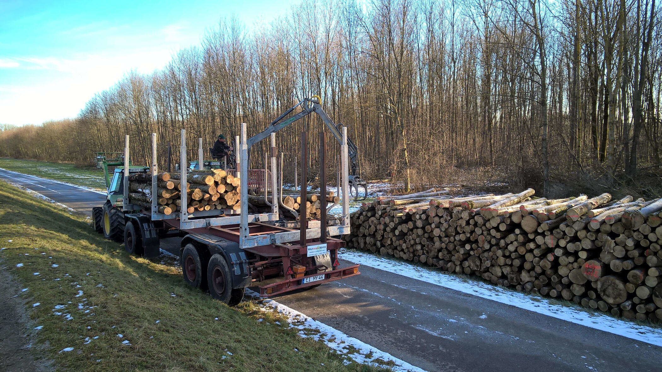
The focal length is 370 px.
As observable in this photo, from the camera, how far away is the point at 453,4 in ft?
90.3

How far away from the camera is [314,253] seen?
559 centimetres

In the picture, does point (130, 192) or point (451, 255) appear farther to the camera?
point (130, 192)

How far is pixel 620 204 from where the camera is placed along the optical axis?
25.9ft

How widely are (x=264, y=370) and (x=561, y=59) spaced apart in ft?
72.7

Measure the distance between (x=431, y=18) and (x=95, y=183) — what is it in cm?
2947

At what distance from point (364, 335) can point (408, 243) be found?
4336mm

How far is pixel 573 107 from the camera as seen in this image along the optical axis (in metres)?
16.9

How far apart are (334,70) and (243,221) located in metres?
24.1

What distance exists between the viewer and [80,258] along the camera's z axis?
6.61 metres

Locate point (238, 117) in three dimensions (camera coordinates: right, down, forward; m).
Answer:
(-7.59, -5.67, 30.12)

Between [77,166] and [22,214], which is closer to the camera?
[22,214]

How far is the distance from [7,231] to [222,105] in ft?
78.8

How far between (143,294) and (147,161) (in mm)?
40424

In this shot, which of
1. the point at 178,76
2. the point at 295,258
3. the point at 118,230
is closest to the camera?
the point at 295,258

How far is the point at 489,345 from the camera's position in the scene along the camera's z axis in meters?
4.78

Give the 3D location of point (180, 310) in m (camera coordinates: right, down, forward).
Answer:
(-2.00, 1.66, 4.89)

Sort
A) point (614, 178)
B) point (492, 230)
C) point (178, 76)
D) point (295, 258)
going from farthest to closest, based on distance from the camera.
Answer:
point (178, 76)
point (614, 178)
point (492, 230)
point (295, 258)

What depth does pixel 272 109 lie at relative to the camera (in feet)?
90.7

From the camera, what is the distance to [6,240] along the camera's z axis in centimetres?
706

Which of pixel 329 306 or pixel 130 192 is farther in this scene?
pixel 130 192

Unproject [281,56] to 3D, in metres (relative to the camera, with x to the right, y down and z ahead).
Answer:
(-3.48, -9.16, 25.89)

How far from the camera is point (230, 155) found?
39.9ft
